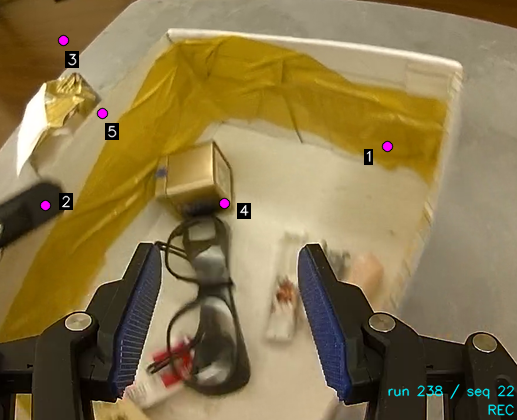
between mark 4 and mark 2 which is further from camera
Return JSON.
{"value": "mark 4"}
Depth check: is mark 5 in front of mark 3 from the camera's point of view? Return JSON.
{"value": true}
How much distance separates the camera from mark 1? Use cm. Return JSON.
{"value_cm": 25.0}
